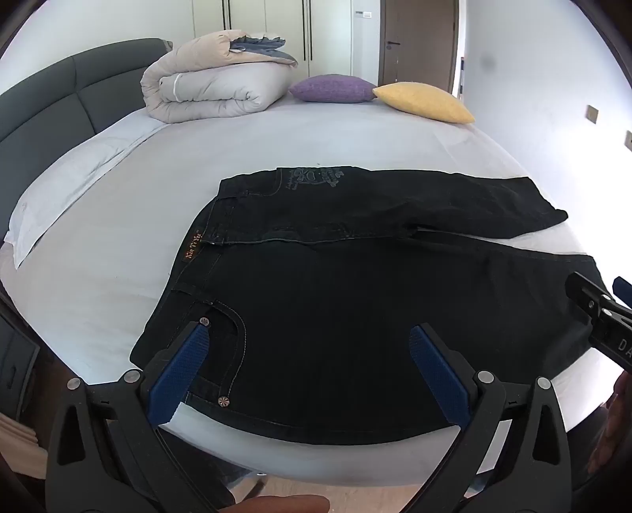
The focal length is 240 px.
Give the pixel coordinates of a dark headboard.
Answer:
(47,103)

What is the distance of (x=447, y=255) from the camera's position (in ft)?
0.871

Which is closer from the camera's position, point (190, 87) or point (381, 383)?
point (381, 383)

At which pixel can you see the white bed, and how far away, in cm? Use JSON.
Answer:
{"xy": [130, 221], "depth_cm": 37.8}

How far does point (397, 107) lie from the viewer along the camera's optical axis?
754 mm

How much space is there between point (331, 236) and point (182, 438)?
0.275 meters

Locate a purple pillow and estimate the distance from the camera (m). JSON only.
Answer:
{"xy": [334, 89], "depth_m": 0.825}

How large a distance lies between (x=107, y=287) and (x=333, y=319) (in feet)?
1.093

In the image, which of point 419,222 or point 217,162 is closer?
point 419,222

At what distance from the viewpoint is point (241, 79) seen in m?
0.753

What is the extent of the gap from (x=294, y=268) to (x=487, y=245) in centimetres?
27.2

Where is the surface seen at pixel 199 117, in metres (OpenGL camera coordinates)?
(-0.510, 0.630, -0.869)

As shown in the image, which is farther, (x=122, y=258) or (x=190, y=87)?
(x=190, y=87)

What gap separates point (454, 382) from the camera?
0.209 ft

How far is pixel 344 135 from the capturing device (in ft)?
1.888

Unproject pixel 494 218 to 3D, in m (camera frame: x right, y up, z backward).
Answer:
(0.295, 0.066, -0.314)

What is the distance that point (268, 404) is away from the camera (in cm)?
16.8

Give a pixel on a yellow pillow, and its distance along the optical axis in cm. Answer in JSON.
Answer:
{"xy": [425, 101], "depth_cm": 68.7}

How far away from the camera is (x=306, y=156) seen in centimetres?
49.5

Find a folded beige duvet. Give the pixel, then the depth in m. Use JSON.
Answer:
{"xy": [213, 85], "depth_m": 0.750}

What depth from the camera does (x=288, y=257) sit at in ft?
0.874

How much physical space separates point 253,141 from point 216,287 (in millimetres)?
482
